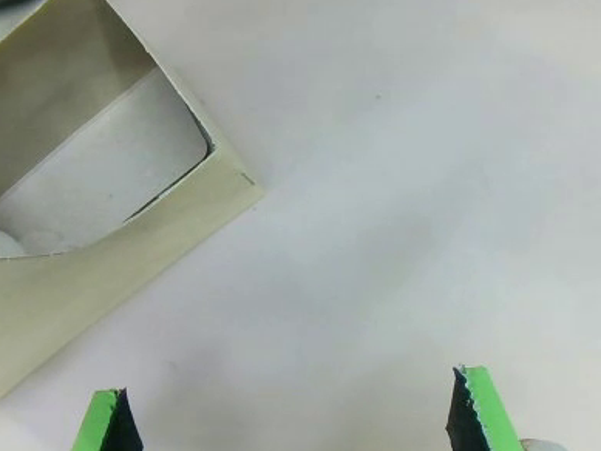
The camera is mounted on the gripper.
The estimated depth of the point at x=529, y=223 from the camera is 235 mm.
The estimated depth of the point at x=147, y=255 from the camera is 214 mm.
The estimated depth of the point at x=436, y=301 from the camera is 235 mm.
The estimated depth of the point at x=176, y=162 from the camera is 255 mm.
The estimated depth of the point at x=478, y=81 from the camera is 245 mm.
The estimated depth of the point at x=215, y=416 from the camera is 239 mm.
